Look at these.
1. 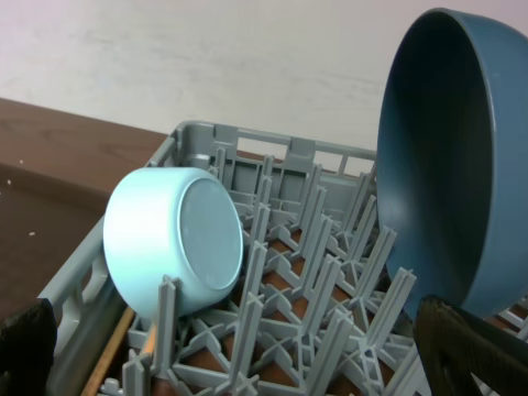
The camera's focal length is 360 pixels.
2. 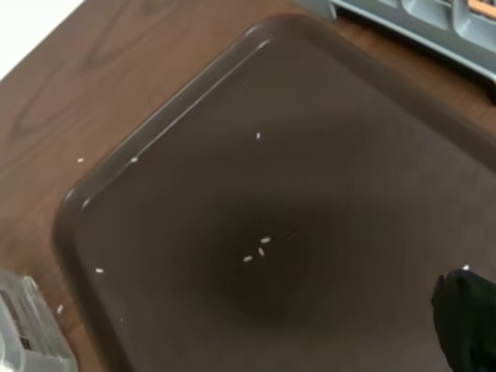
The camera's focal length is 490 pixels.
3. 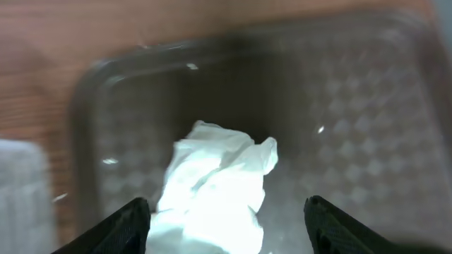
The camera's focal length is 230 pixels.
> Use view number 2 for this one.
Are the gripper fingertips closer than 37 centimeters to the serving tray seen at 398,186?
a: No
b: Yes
b: Yes
